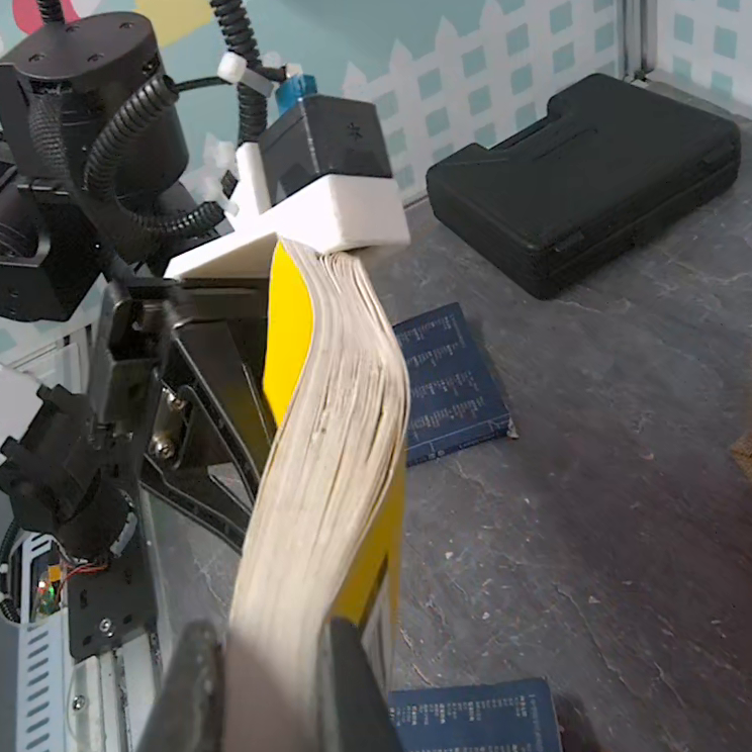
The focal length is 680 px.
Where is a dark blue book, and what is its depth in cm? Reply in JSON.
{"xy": [463, 415], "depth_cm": 56.0}
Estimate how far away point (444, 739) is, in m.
0.384
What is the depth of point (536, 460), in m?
0.520
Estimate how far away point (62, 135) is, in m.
0.262
